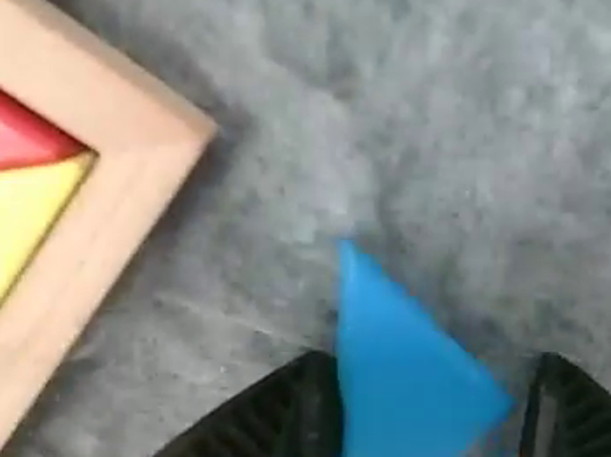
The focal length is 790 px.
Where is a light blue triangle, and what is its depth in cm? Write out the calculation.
Position in the image: (408, 368)
Edge pixels: (341, 396), (509, 398)
Apparent size = √((509 − 341)² + (398 − 396)²) = 168 px
Actual size ≈ 2.4 cm
Distance from the camera = focal length × actual size / apparent size = 790 × 2.4 / 168 = 11.3 cm
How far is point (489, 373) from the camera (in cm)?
11.3
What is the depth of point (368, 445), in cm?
11.3
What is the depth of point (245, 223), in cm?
10.8
